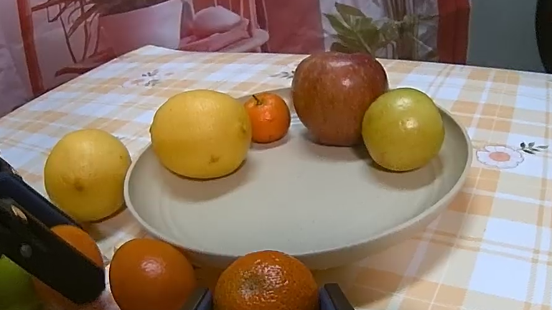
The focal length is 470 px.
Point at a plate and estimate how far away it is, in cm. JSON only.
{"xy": [323, 205], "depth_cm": 24.7}
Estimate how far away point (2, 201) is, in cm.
14.8
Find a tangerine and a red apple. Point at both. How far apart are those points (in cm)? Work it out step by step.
Tangerine: at (268, 112), depth ≈ 30.7 cm
Red apple: at (334, 87), depth ≈ 27.0 cm
Gap across the image ≈ 4.0 cm
Depth gap = 30.7 - 27.0 = 3.7 cm
Total distance = √(gap across the image² + depth gap²) = √(4.0² + 3.7²) = 5.4 cm
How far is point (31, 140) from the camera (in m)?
0.420
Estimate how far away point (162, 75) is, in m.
0.529
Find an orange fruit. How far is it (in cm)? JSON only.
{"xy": [264, 300], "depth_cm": 13.1}
